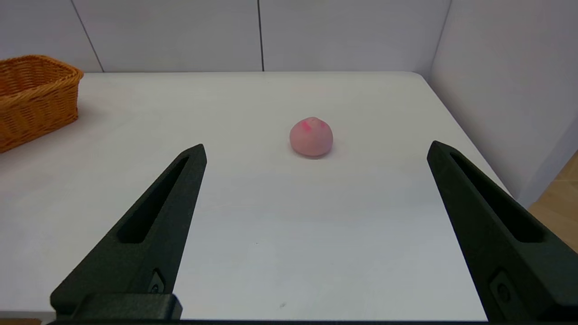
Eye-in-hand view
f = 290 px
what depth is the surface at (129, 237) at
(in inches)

3.2

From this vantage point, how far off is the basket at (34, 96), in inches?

17.0

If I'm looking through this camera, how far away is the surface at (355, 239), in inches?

12.2

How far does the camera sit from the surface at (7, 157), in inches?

17.0

